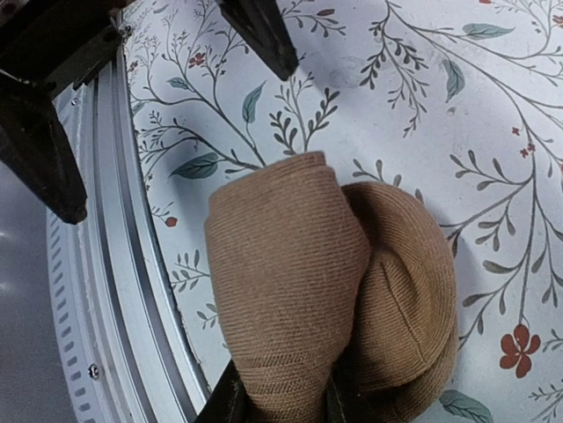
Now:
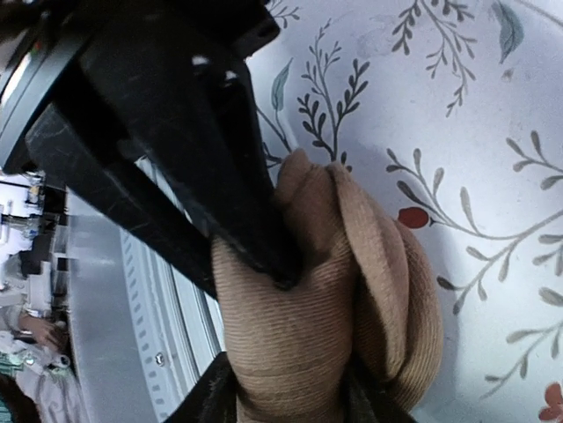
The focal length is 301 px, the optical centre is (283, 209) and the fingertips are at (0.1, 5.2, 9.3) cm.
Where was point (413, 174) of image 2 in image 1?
[375, 178]
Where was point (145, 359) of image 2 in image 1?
[71, 374]
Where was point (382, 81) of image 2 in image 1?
[350, 107]
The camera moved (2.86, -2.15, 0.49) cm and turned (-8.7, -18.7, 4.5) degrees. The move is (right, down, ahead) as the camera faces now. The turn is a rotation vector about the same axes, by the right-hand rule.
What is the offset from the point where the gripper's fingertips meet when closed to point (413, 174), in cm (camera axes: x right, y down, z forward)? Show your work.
Match in image 1: (375, 178)
Lens distortion: small
With the camera's turn undone = (375, 178) rotated by (8.7, 18.7, -4.5) degrees = (499, 107)
Parallax in x = 499 - 413 = 86 px
Pixels from centre = 499 - 283 = 216 px
Depth = (focal length · move right - pixels from centre · move ahead) / parallax = (301 · 2.86 - 216 · 0.49) / 86 = (860.86 - 105.84) / 86 = 755.02 / 86 = 8.8 cm
Right of the camera ≈ 4.1 cm
Down from the camera ≈ -1.1 cm
From the fingertips = (right, down, depth) - fingertips = (4.1, -1.1, 8.8) - (0.1, 5.2, 9.3) = (4.0, -6.3, -0.5) cm
Is that point where the fingertips would close? no
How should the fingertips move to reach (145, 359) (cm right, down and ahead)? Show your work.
Match in image 1: (71, 374)
Lens distortion: too large to triangulate
Depth ≈ 20.0 cm
Right of the camera ≈ -10.9 cm
Down from the camera ≈ 11.8 cm
From the fingertips = (right, down, depth) - fingertips = (-10.9, 11.8, 20.0) - (0.1, 5.2, 9.3) = (-11.0, 6.6, 10.7) cm
Is that point where the fingertips would close? no
